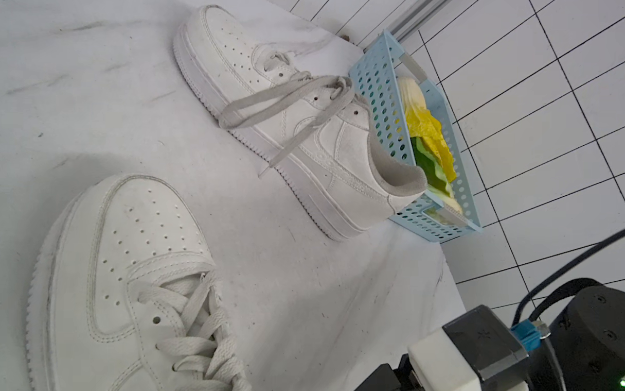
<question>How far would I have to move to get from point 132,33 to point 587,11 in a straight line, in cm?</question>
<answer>62.0 cm</answer>
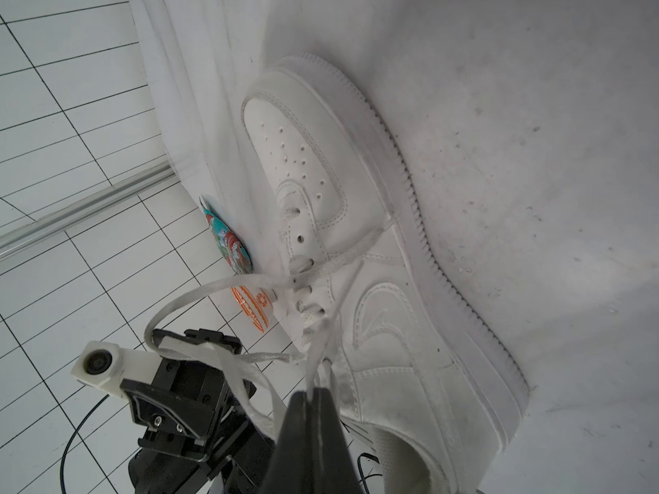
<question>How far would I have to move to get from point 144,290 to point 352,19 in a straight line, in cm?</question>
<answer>68.8 cm</answer>
